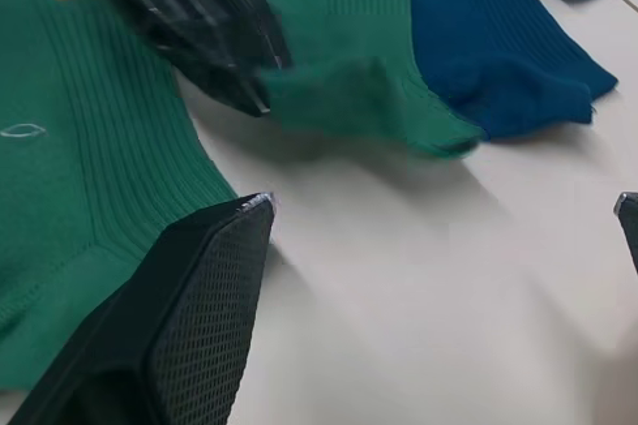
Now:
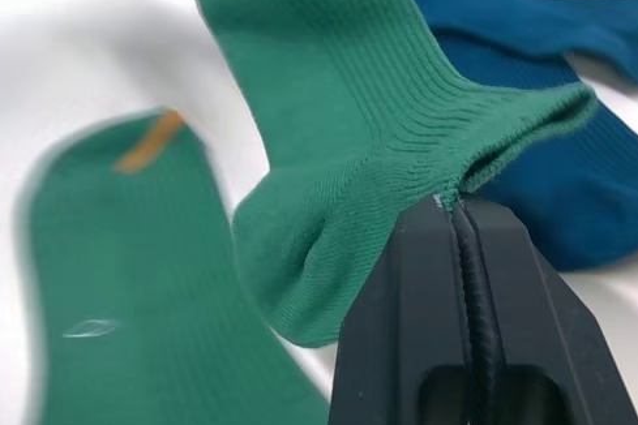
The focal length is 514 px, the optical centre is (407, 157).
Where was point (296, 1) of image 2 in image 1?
moved
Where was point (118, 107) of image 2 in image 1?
out of view
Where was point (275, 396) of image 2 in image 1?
hidden
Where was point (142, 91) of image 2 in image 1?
out of view
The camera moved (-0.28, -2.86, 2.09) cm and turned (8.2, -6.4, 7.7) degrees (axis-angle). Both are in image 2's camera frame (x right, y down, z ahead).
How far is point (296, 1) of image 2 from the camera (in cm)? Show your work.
Same point in image 1: it moved, so can't triangulate
Depth by eye ≈ 19.6 cm
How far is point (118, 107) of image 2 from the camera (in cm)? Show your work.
Same point in image 1: out of view, so can't triangulate
Depth by eye ≈ 28.7 cm
